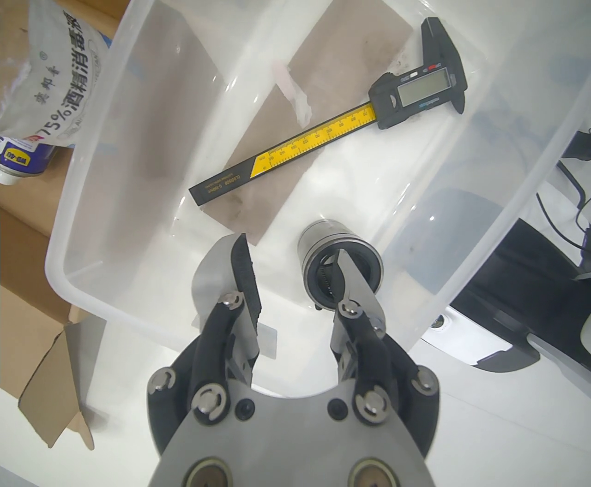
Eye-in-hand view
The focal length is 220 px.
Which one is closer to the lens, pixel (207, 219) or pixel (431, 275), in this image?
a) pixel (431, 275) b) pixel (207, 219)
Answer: a) pixel (431, 275)
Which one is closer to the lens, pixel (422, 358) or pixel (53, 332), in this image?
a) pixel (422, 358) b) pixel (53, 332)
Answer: b) pixel (53, 332)
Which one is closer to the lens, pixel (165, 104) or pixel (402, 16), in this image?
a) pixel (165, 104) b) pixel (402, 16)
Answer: a) pixel (165, 104)
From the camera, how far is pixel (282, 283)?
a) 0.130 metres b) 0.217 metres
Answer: b) 0.217 metres
